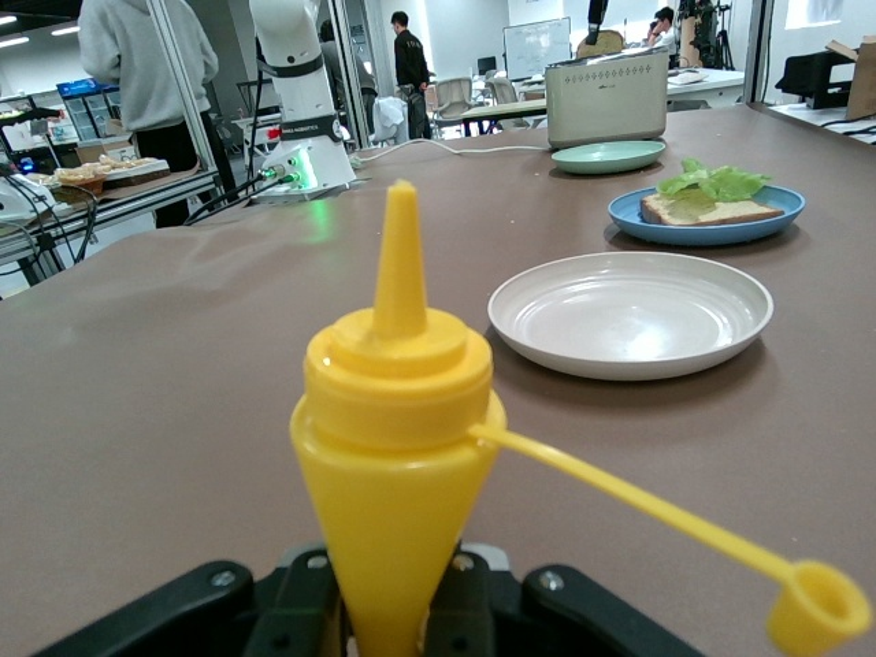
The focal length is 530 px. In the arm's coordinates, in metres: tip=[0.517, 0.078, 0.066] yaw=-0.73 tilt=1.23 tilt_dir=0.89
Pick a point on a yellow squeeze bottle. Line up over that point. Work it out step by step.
Yellow squeeze bottle: at (398, 397)
Where the gripper would land: below the image
Error right in the image: about 0.015 m
Error up in the image: about -0.048 m (measured in the arm's xy plane; from this camera angle, the point appears above the landing spot)
Image right, in the arm's axes = (cos(yaw), sin(yaw)) = (cos(-0.73), sin(-0.73)) = (0.745, -0.667)
Image up, in the arm's axes = (-sin(yaw), cos(yaw)) = (0.667, 0.745)
Move = error right * image right + error up * image up = 0.015 * (0.745, -0.667) + (-0.048) * (0.667, 0.745) = (-0.021, -0.046) m
Target = tip + move = (0.517, 0.078) + (-0.021, -0.046) = (0.496, 0.032) m
Distance to move = sqrt((-0.021)^2 + (-0.046)^2) = 0.051 m
Lined up to begin with (within 0.02 m)? 0.051 >= 0.02, so no
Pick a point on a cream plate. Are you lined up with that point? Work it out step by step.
Cream plate: at (630, 312)
Where the gripper would land: below the image
Error right in the image: about 0.153 m
Error up in the image: about 0.255 m
Image right, in the arm's axes = (cos(yaw), sin(yaw)) = (cos(-0.73), sin(-0.73)) = (0.745, -0.667)
Image up, in the arm's axes = (-sin(yaw), cos(yaw)) = (0.667, 0.745)
Move = error right * image right + error up * image up = 0.153 * (0.745, -0.667) + 0.255 * (0.667, 0.745) = (0.284, 0.088) m
Target = tip + move = (0.517, 0.078) + (0.284, 0.088) = (0.801, 0.166) m
Distance to move = sqrt(0.284^2 + 0.088^2) = 0.297 m
Lined up (within 0.02 m)? 0.297 >= 0.02, so no
